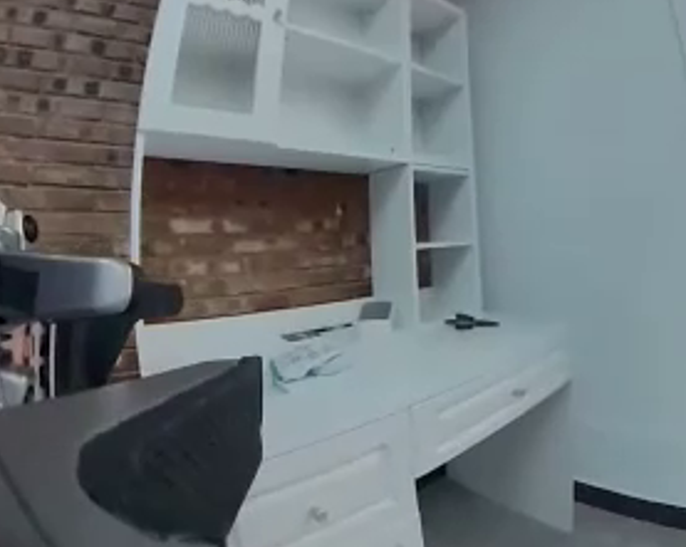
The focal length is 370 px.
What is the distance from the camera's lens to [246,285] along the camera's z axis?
3.955ft

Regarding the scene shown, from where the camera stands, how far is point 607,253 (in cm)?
95.8

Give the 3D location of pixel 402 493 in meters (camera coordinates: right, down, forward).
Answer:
(0.085, 0.405, 0.662)

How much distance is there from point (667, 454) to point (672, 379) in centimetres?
26.6

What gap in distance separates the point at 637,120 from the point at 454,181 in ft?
2.21

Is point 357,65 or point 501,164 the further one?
point 501,164

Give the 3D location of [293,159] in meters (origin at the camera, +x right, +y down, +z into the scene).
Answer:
(-0.149, -0.314, 1.054)

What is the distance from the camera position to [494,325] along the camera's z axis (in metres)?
1.08

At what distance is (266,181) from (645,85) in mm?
1245

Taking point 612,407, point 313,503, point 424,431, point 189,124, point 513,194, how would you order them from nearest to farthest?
point 313,503 → point 424,431 → point 189,124 → point 612,407 → point 513,194

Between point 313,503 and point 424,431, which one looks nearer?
point 313,503

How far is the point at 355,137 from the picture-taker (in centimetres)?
126.5

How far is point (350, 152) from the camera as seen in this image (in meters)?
1.00

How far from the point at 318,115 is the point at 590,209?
95.7 centimetres

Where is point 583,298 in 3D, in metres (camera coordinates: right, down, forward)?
(0.759, 0.112, 1.049)

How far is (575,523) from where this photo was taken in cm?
106.4

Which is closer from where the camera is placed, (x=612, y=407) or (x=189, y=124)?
(x=189, y=124)

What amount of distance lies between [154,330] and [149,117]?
20.96 inches

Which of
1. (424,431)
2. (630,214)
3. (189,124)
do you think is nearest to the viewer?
(424,431)

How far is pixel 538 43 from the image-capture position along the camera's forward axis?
1.05 meters

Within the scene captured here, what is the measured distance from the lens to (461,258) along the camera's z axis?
4.217 feet

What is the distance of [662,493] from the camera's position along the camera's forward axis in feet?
2.90

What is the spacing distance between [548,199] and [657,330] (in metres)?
0.56
